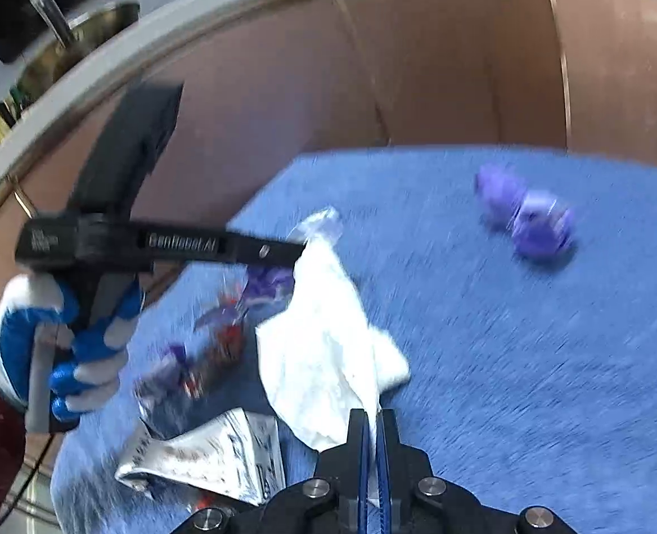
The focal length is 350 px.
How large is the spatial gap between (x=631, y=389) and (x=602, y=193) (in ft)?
0.695

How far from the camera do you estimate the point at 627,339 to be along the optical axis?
0.509 feet

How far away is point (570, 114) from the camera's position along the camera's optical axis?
0.730 metres

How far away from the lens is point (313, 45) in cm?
47.8

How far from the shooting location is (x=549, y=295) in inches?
8.11

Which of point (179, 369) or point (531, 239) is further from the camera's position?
point (179, 369)

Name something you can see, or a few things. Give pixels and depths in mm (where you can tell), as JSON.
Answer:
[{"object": "mat", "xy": [532, 215], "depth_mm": 215}, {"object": "silver foil packet", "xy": [212, 457], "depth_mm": 166}, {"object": "white tissue", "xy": [319, 356]}]

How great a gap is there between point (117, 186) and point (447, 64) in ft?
2.136

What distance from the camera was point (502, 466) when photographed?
0.141 meters

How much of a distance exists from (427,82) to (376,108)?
4.91 inches

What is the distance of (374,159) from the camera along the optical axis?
46.2cm

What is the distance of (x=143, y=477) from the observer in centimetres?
18.2

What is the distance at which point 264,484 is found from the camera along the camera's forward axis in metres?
0.152

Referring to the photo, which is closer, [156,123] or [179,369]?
[156,123]

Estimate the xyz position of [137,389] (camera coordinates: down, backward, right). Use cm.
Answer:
(9.9, -26.1, -17.4)

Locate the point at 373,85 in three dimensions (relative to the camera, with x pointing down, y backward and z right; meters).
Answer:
(-0.326, -0.552, 0.068)

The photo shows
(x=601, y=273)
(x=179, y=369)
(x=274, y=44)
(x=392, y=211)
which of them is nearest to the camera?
(x=601, y=273)
